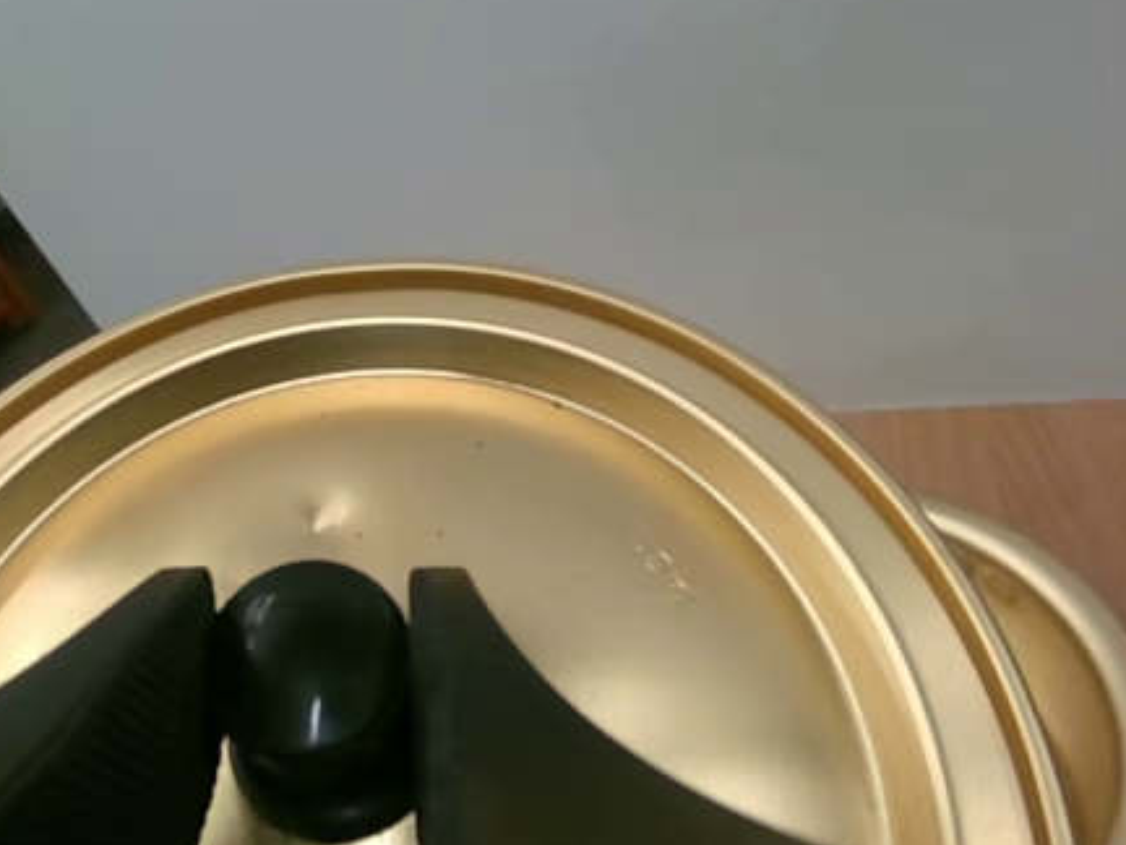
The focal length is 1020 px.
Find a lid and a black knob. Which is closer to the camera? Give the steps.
Lid: at (712, 577), depth ≈ 14.6 cm
Black knob: at (314, 637), depth ≈ 10.9 cm
Compare the depths: 10.9 < 14.6
Closer: black knob
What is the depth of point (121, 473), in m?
0.171
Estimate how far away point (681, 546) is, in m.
0.150
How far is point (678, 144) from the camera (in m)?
0.396
